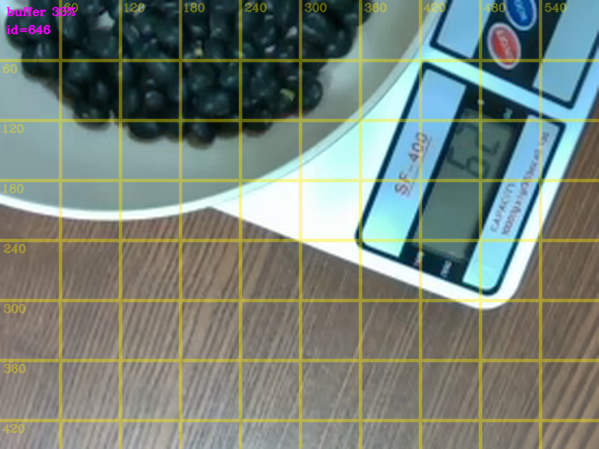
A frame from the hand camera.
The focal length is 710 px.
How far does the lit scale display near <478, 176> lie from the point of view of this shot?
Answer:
Around 245 mm.
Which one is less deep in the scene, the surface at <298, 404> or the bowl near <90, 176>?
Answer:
The bowl near <90, 176>.
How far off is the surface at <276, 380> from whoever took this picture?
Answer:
Around 280 mm.
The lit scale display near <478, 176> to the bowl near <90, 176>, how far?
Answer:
Around 124 mm.
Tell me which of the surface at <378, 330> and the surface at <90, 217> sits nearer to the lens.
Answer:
The surface at <90, 217>.
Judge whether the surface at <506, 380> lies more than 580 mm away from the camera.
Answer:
No.
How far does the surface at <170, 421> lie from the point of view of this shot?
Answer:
Around 288 mm.
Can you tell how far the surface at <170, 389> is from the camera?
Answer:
Around 287 mm.
